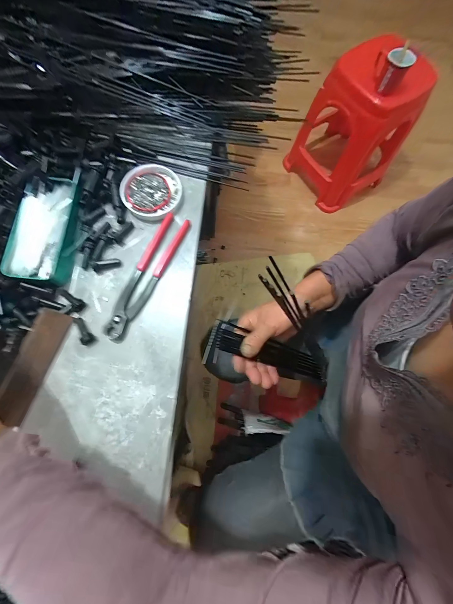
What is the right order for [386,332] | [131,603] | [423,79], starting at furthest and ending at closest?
1. [423,79]
2. [386,332]
3. [131,603]

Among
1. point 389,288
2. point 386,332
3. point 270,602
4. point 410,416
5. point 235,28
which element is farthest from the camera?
point 235,28

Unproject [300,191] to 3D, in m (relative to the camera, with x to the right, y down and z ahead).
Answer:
(0.422, -0.630, 1.433)

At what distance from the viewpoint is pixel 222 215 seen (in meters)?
1.257

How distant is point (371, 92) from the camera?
1.036 meters

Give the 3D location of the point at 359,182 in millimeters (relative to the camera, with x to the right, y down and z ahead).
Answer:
(678, -610, 1279)

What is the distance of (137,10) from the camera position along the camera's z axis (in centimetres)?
34.7

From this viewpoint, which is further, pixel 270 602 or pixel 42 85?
pixel 42 85

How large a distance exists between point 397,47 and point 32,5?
107.9cm

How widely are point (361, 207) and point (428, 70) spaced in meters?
0.608

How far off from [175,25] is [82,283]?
390mm

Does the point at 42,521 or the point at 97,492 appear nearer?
the point at 42,521

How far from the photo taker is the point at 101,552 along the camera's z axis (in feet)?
0.573

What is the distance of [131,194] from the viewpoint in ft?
1.266

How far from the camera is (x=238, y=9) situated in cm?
35.3

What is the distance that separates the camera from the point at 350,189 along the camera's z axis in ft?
4.324

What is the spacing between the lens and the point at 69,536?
0.174 metres

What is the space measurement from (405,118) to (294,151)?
51.4 centimetres

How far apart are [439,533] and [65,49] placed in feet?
2.135

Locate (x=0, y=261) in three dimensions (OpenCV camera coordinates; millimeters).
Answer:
(-299, -54, 333)

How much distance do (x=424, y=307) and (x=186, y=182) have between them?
14.21 inches

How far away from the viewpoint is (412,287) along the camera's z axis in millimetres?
242

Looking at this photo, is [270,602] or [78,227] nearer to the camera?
[270,602]
